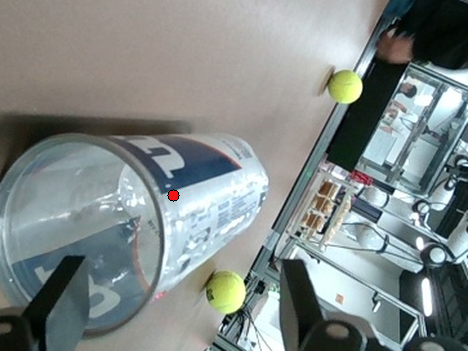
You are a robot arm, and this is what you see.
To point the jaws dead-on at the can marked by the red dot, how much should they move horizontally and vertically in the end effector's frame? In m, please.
0.005 m left and 0.029 m up to line up with the can marked by the red dot.

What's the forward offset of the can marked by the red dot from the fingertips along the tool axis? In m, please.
Approx. 0.024 m.

